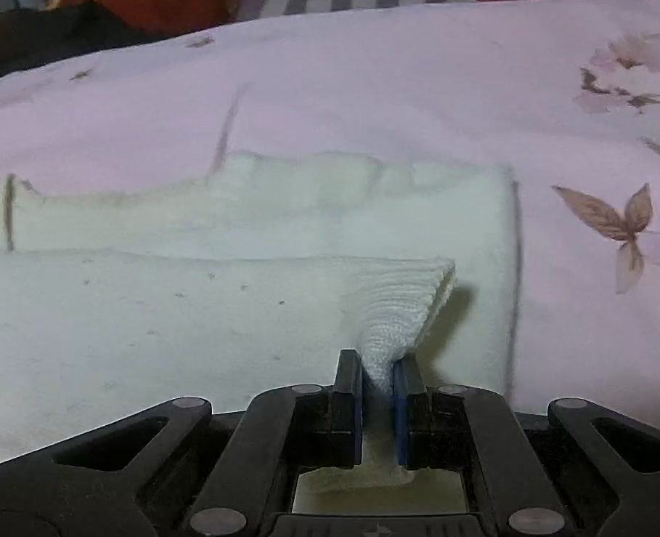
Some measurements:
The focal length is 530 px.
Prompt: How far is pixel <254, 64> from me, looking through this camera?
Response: Close to 0.340 meters.

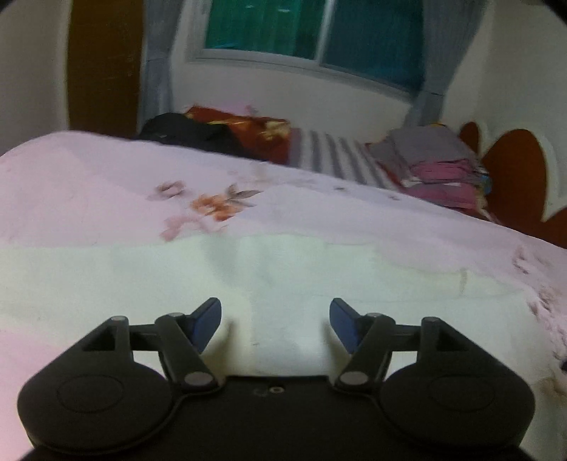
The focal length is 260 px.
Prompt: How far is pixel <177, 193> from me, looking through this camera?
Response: Close to 0.295 meters.

